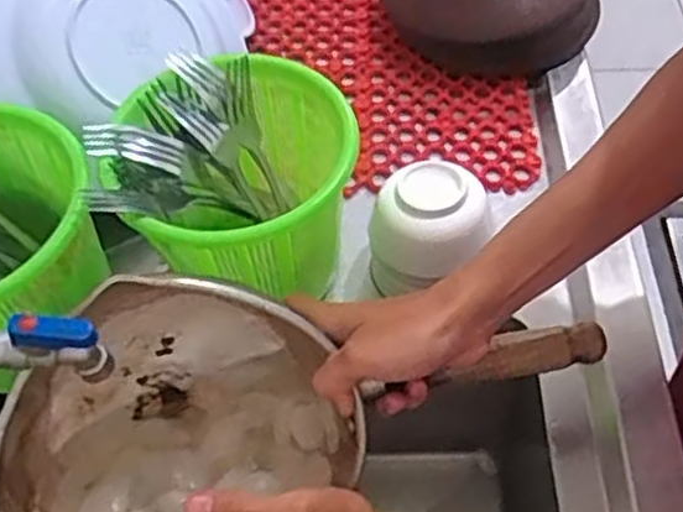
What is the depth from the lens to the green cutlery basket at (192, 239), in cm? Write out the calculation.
Edges: (329, 80), (174, 272)
Actual size across the line of sight ≈ 17.2 cm
Apparent size = √((329 − 174)² + (272 − 80)²) = 247 px
Focal length ≈ 840 px
Distance = focal length × actual size ÷ apparent size = 840 × 17.2 ÷ 247 = 58.5 cm
